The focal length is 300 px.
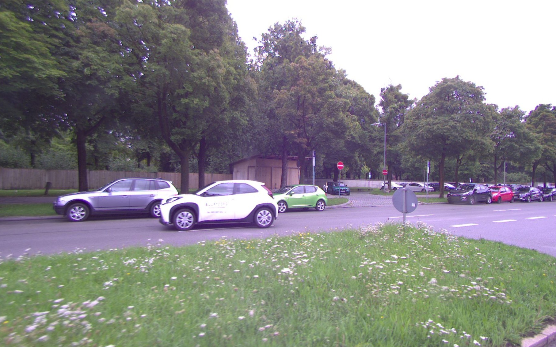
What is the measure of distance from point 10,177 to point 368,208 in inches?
1184

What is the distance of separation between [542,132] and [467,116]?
17.4 metres

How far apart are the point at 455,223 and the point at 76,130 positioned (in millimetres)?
22271

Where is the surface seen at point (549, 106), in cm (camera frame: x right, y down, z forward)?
(3280, -783, 3574)

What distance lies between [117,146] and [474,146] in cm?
5296

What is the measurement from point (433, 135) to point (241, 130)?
18324mm

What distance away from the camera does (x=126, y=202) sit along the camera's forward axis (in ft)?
39.2

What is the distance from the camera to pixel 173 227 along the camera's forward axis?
9028 mm

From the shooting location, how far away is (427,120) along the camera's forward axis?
26416mm

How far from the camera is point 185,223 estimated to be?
1003 centimetres

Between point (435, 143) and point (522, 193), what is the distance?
1047 cm

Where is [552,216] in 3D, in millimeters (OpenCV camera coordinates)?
(12175, 1821, 13081)

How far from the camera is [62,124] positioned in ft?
68.6

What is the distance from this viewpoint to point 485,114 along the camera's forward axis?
2504 cm

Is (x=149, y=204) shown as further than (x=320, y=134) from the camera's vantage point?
No

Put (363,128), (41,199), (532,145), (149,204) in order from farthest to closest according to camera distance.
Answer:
(363,128) → (532,145) → (41,199) → (149,204)

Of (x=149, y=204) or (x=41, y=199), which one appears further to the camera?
(x=41, y=199)

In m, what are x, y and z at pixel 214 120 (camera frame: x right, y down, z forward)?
(-4.29, -3.41, 20.45)

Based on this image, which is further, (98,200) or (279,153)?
(279,153)

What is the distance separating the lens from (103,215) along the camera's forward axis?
12317 millimetres

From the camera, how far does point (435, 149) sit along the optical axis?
27.6 m

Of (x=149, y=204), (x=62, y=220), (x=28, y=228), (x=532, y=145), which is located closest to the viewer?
(x=28, y=228)

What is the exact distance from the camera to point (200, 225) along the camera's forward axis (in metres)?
9.16
